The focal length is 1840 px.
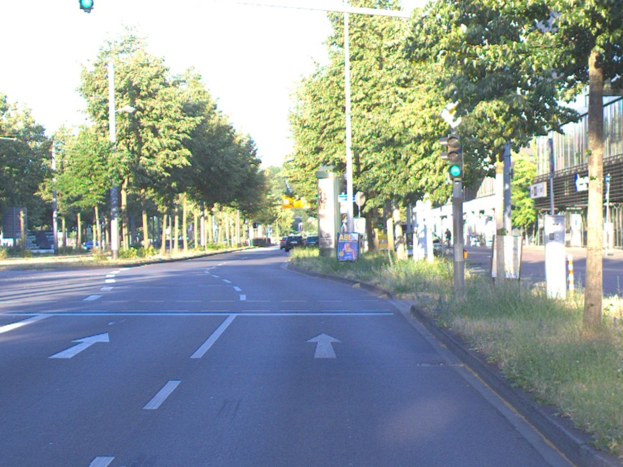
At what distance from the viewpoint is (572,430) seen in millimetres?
12551

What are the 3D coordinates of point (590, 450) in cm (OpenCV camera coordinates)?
(176, 136, 1157)

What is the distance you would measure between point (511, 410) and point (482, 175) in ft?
81.3

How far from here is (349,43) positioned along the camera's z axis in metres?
66.6

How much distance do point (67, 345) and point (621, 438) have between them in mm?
12376

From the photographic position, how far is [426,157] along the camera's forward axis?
4827cm

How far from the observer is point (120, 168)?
251 ft

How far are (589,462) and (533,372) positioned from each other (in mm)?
4668

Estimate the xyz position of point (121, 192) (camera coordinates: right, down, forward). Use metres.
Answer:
(-7.97, -1.71, 77.12)

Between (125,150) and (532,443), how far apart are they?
6526 centimetres

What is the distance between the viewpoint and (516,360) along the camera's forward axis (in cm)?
1782

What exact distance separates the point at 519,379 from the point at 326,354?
494 centimetres

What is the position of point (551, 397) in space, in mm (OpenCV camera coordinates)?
(1878, 1277, 14370)

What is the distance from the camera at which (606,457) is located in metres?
11.0

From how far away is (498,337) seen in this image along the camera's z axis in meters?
20.7

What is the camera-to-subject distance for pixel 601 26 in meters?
19.3

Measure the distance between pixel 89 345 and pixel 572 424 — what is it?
1092cm

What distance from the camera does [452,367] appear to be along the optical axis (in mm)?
19255
